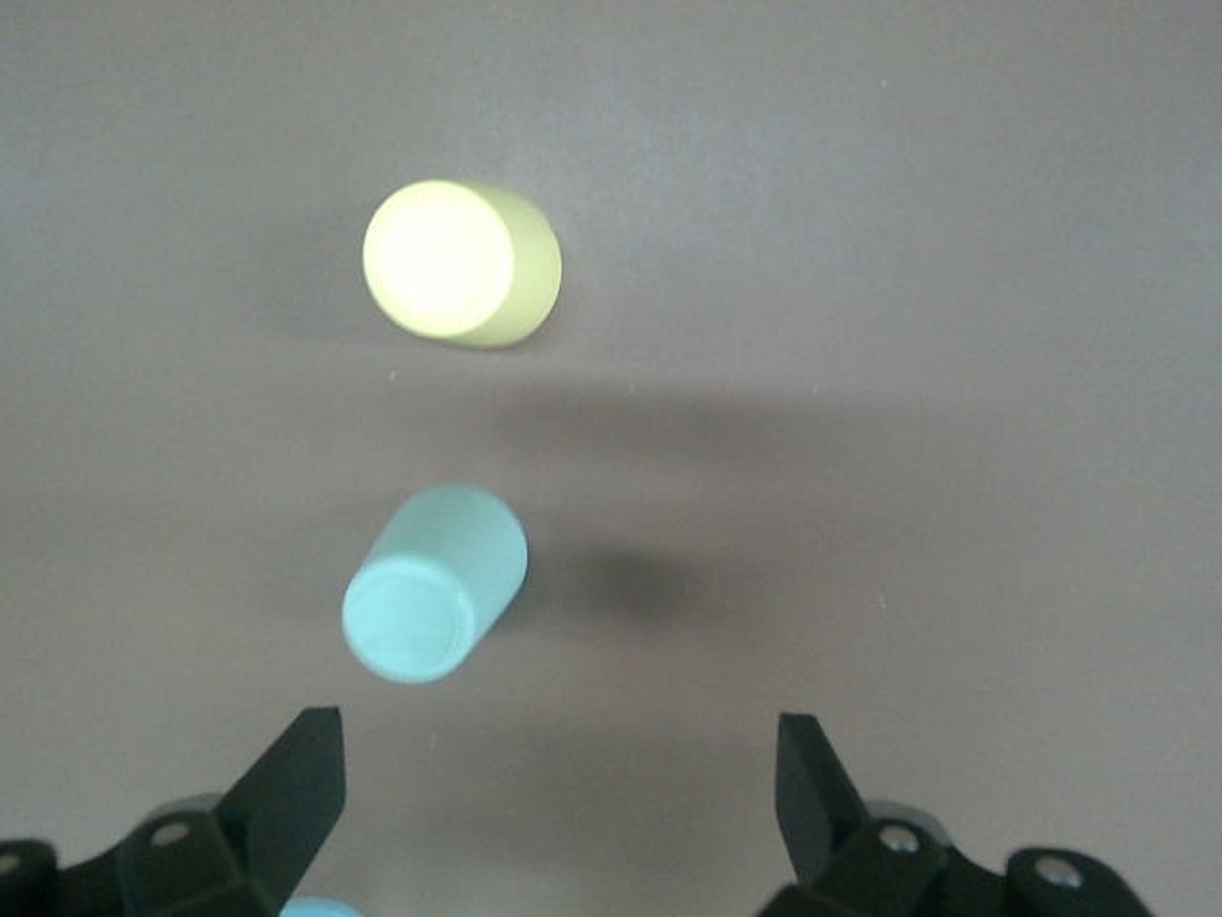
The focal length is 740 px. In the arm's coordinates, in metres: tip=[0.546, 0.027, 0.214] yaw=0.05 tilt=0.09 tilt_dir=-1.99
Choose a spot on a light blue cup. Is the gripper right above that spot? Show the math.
Light blue cup: at (443, 572)
Spot straight below the gripper: (608, 496)
Offset right in the image ≈ -0.064 m
Offset up in the image ≈ -0.011 m
Image right, in the arm's axes = (cos(yaw), sin(yaw)) = (cos(0.05), sin(0.05)) = (0.999, 0.050)
Image up, in the arm's axes = (-sin(yaw), cos(yaw)) = (-0.050, 0.999)
Move = offset right × image right + offset up × image up = -0.064 × (0.999, 0.050) + (-0.011) × (-0.050, 0.999) = (-0.063, -0.014) m
Goal = tip + move = (0.546, 0.027) + (-0.063, -0.014) = (0.483, 0.013) m
Length of the move = √((-0.063)² + (-0.014)²) = 0.065 m
Lined up (within 0.02 m)? 0.065 ≥ 0.02, so no
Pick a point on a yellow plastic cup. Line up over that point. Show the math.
Yellow plastic cup: at (461, 256)
Spot straight below the gripper: (608, 496)
Offset right in the image ≈ -0.049 m
Offset up in the image ≈ 0.112 m
Image right, in the arm's axes = (cos(yaw), sin(yaw)) = (cos(0.05), sin(0.05)) = (0.999, 0.050)
Image up, in the arm's axes = (-sin(yaw), cos(yaw)) = (-0.050, 0.999)
Move = offset right × image right + offset up × image up = -0.049 × (0.999, 0.050) + 0.112 × (-0.050, 0.999) = (-0.055, 0.109) m
Goal = tip + move = (0.546, 0.027) + (-0.055, 0.109) = (0.491, 0.136) m
Length of the move = √((-0.055)² + 0.109²) = 0.122 m
Lined up before moving (within 0.02 m)? 0.122 ≥ 0.02, so no
